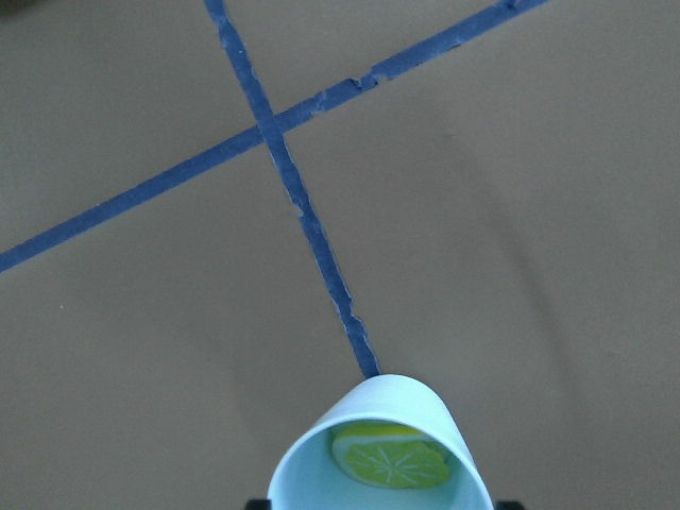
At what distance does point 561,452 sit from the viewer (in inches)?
9.07

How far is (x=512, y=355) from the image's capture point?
0.233m

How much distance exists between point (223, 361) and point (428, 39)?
0.191m

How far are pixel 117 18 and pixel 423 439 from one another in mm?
262

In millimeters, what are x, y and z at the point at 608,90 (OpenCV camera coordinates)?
(120, -73, 220)

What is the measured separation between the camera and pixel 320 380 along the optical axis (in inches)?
9.85

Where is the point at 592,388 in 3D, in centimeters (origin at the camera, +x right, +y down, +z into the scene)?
(11.6, 6.2, 22.7)

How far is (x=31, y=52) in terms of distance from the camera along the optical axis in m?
0.271

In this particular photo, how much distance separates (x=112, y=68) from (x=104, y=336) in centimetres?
14.5

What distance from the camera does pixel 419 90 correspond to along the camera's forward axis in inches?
9.26

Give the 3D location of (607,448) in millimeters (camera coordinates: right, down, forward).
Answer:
(123, 90, 227)

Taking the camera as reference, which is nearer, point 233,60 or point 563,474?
point 563,474

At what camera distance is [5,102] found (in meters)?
0.275

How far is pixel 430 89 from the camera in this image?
234 millimetres

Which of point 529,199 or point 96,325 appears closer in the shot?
point 529,199

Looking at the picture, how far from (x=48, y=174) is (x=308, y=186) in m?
0.149

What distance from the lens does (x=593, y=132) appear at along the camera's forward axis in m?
0.222

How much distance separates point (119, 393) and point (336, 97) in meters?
0.197

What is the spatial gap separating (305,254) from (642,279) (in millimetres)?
157

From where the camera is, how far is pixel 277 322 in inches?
9.94

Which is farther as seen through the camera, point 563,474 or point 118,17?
point 118,17
